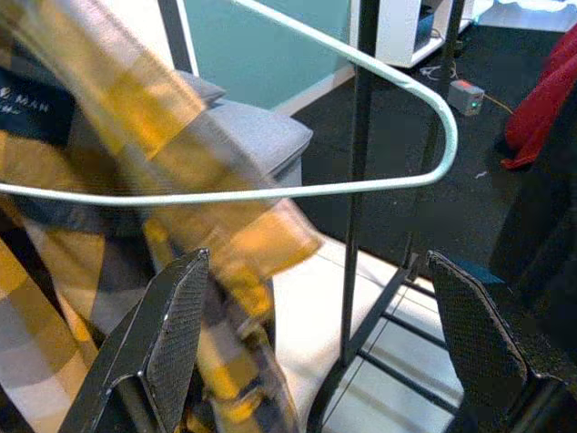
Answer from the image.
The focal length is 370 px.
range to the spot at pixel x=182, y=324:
86 millimetres
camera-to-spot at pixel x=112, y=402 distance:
65 millimetres
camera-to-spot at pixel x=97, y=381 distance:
68 millimetres
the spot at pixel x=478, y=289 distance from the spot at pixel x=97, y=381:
82 millimetres
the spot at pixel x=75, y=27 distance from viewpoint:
156 millimetres
